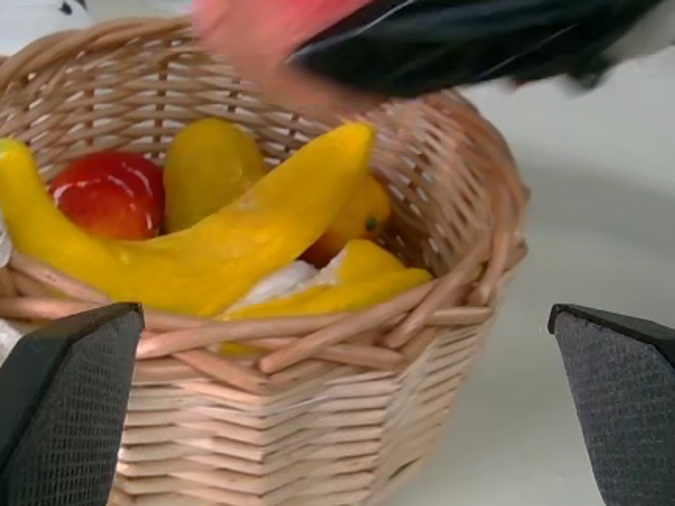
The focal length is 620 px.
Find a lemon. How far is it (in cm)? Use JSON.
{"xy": [206, 170], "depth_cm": 25.8}
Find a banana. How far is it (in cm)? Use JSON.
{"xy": [200, 238], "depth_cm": 21.7}
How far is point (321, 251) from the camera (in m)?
0.25
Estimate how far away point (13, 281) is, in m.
0.14
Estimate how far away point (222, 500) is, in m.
0.18
